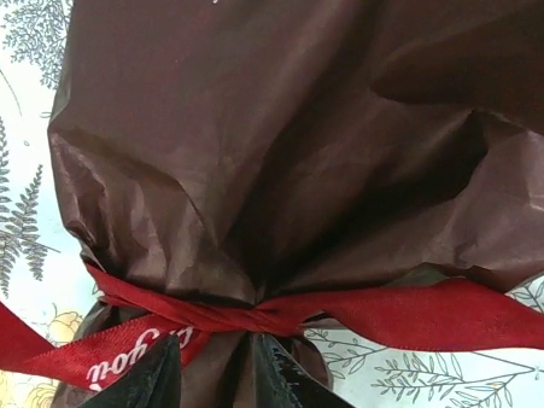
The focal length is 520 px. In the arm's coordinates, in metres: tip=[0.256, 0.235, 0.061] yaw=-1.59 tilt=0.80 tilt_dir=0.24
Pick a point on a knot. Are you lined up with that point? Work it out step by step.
Knot: at (215, 319)
Where the gripper would land if lowered straight down: (227, 336)
Gap right in the image: about -0.002 m
Gap up in the image: about 0.006 m
Image right, in the arm's axes = (cos(yaw), sin(yaw)) = (cos(-1.59), sin(-1.59)) = (-0.019, -1.000)
Image up, in the arm's axes = (-sin(yaw), cos(yaw)) = (1.000, -0.019)
Move = gap right * image right + gap up * image up = -0.002 * (-0.019, -1.000) + 0.006 * (1.000, -0.019) = (0.006, 0.002) m
Target = tip + move = (0.256, 0.235) + (0.006, 0.002) = (0.262, 0.237) m
Length of the move = sqrt(0.006^2 + 0.002^2) = 0.006 m
Lined up (within 0.02 m)? 0.006 < 0.02, so yes
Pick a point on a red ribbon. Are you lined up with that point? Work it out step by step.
Red ribbon: at (445, 318)
Where the gripper would land if lowered straight down: (227, 336)
Gap right in the image: about 0.064 m
Gap up in the image: about 0.007 m
Image right, in the arm's axes = (cos(yaw), sin(yaw)) = (cos(-1.59), sin(-1.59)) = (-0.019, -1.000)
Image up, in the arm's axes = (-sin(yaw), cos(yaw)) = (1.000, -0.019)
Move = gap right * image right + gap up * image up = 0.064 * (-0.019, -1.000) + 0.007 * (1.000, -0.019) = (0.006, -0.064) m
Target = tip + move = (0.256, 0.235) + (0.006, -0.064) = (0.262, 0.171) m
Length of the move = sqrt(0.006^2 + (-0.064)^2) = 0.064 m
Lined up (within 0.02 m)? 0.064 >= 0.02, so no
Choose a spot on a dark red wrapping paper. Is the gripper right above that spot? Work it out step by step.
Dark red wrapping paper: at (339, 138)
Where the gripper would land if lowered straight down: (227, 336)
Gap right in the image: about 0.034 m
Gap up in the image: about 0.057 m
Image right, in the arm's axes = (cos(yaw), sin(yaw)) = (cos(-1.59), sin(-1.59)) = (-0.019, -1.000)
Image up, in the arm's axes = (-sin(yaw), cos(yaw)) = (1.000, -0.019)
Move = gap right * image right + gap up * image up = 0.034 * (-0.019, -1.000) + 0.057 * (1.000, -0.019) = (0.056, -0.035) m
Target = tip + move = (0.256, 0.235) + (0.056, -0.035) = (0.312, 0.200) m
Length of the move = sqrt(0.056^2 + (-0.035)^2) = 0.066 m
Lined up (within 0.02 m)? 0.066 >= 0.02, so no
